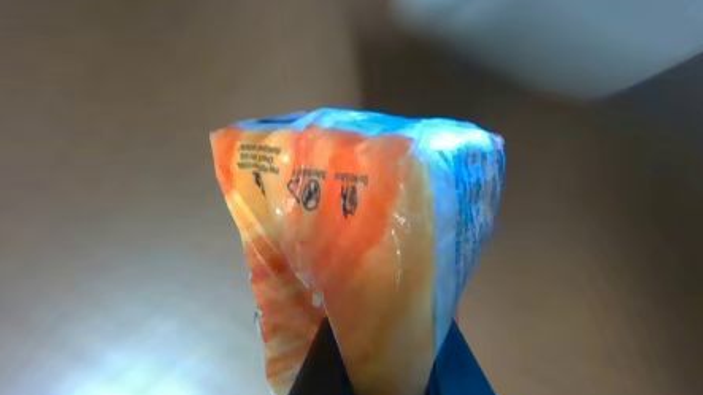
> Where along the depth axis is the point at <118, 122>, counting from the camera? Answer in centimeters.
roughly 17.6 cm
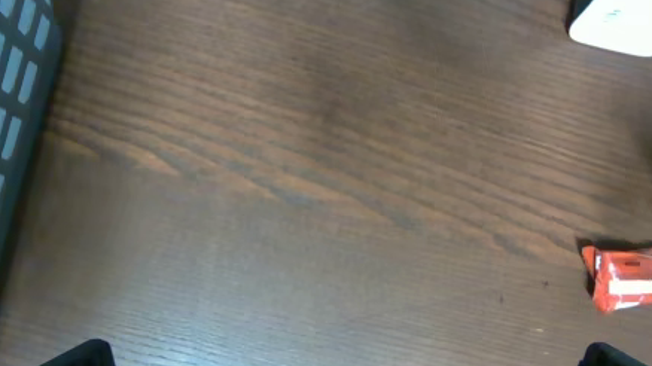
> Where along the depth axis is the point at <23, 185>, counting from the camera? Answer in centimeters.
roughly 35.1 cm
